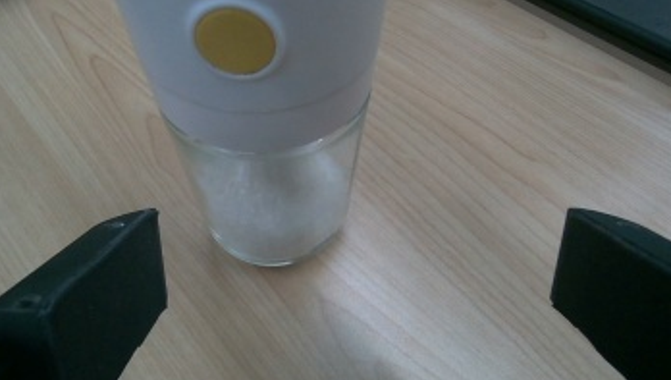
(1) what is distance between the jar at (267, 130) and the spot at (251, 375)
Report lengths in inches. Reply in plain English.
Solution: In the real scene, the jar at (267, 130) and the spot at (251, 375) are separated by 3.7in, point to point.
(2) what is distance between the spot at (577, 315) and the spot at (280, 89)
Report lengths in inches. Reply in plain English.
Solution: In the real scene, the spot at (577, 315) and the spot at (280, 89) are separated by 2.9in, point to point.
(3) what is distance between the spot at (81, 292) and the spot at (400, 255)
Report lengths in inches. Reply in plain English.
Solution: In the real scene, the spot at (81, 292) and the spot at (400, 255) are separated by 5.3in, point to point.
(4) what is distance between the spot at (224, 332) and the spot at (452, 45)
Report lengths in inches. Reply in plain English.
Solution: In the real scene, the spot at (224, 332) and the spot at (452, 45) are separated by 8.2in, point to point.
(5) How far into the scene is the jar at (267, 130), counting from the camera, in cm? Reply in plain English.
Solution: The distance from the camera to the jar at (267, 130) is 9.8cm.
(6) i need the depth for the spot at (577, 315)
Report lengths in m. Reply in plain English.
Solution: The camera is separated from the spot at (577, 315) by 0.083m.
